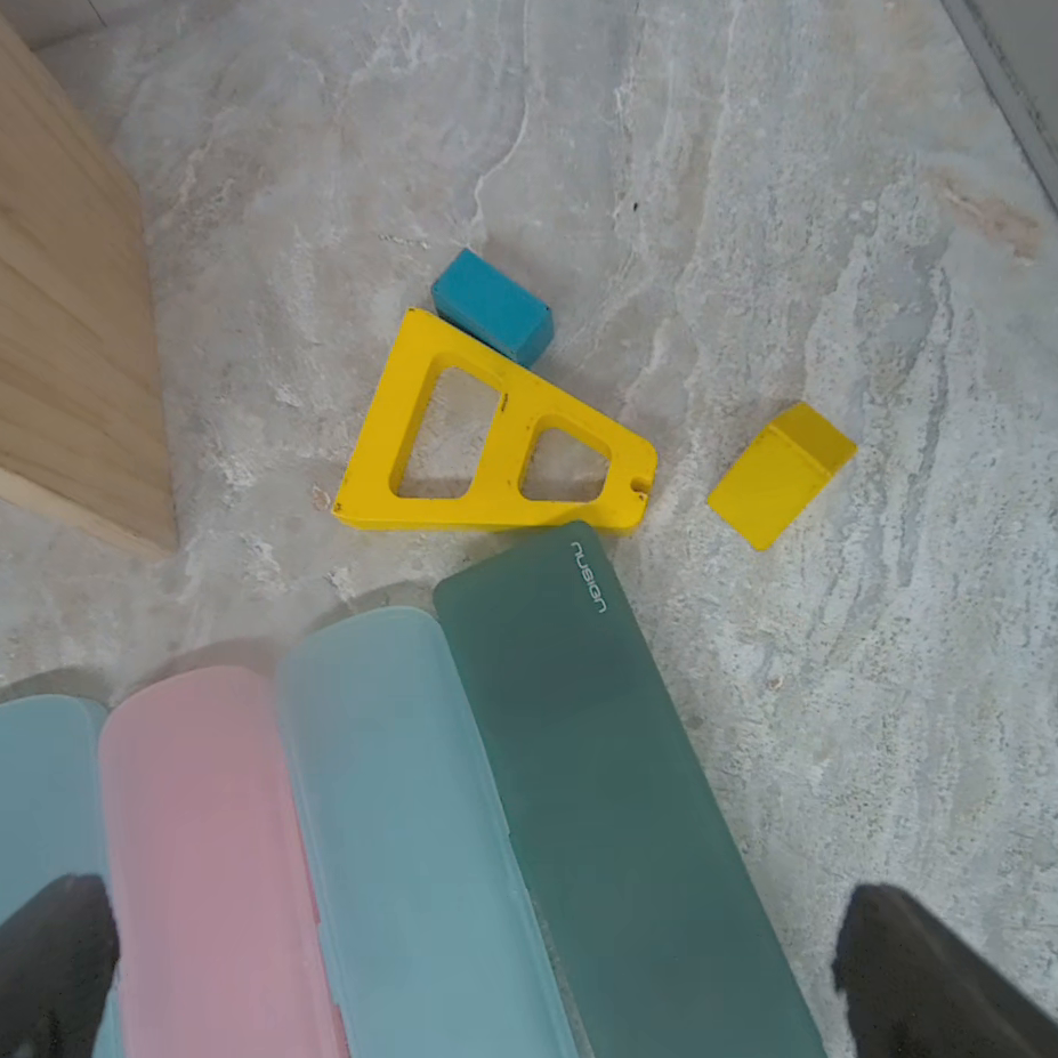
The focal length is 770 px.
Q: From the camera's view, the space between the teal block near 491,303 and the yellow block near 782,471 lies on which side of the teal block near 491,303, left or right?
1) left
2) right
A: 2
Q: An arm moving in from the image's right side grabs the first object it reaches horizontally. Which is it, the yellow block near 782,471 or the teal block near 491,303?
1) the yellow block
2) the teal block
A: 1
